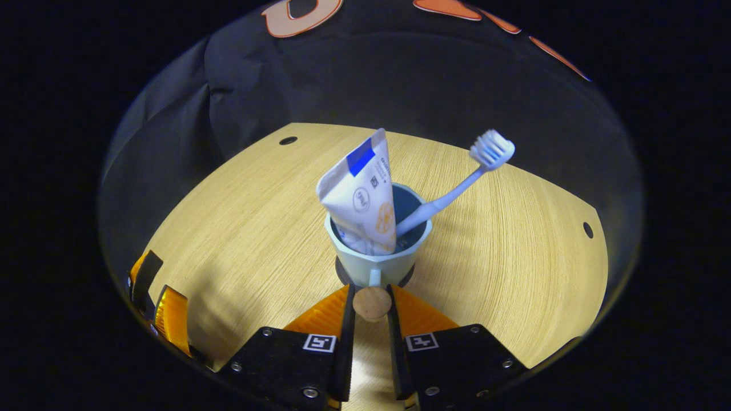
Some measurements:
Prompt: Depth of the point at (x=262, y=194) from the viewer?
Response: roughly 345 millimeters

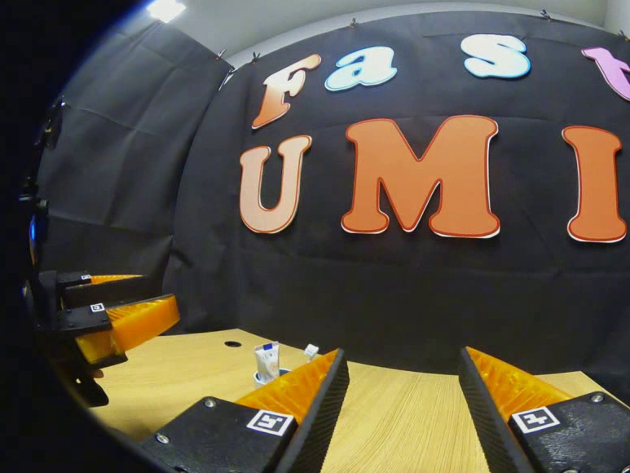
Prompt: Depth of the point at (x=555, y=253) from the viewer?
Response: roughly 351 millimeters

